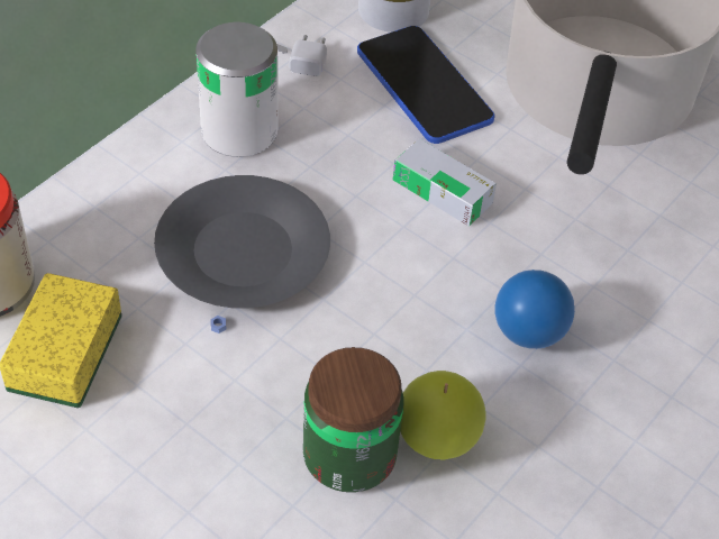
Measured point to point, the can at <237, 89> and the spot at <431, 457> are 38 cm apart.
The jar at <352, 419> lies at roughly 94 cm from the camera.
The estimated depth of the can at <237, 89> from the camera is 117 cm.
The depth at the spot at <381, 237> is 119 cm.
